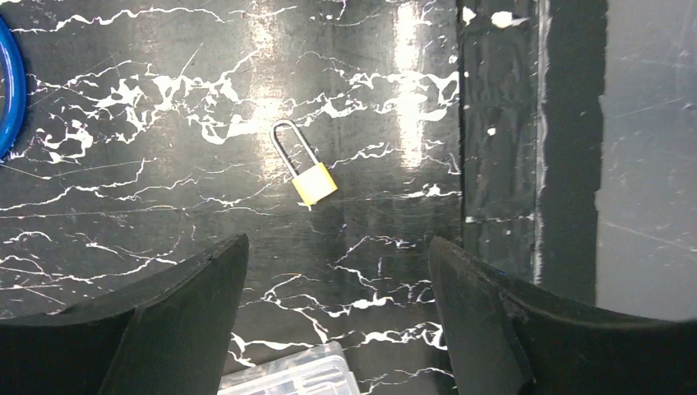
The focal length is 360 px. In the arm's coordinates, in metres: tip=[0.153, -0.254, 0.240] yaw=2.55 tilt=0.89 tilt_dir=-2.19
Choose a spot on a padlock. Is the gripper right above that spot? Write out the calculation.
Padlock: at (313, 183)
Going straight down, the gripper lands at: (331, 219)
Gap right in the image ~ -0.019 m
Gap up in the image ~ 0.038 m
Image right, in the arm's axes = (cos(yaw), sin(yaw)) = (cos(2.55), sin(2.55)) = (-0.830, 0.558)
Image up, in the arm's axes = (-sin(yaw), cos(yaw)) = (-0.558, -0.830)
Move = gap right * image right + gap up * image up = -0.019 * (-0.830, 0.558) + 0.038 * (-0.558, -0.830) = (-0.005, -0.042) m
New position = tip + move = (0.153, -0.254) + (-0.005, -0.042) = (0.148, -0.296) m
Length of the move = sqrt((-0.005)**2 + (-0.042)**2) = 0.042 m
Lined up (within 0.02 m)? 0.042 >= 0.02, so no
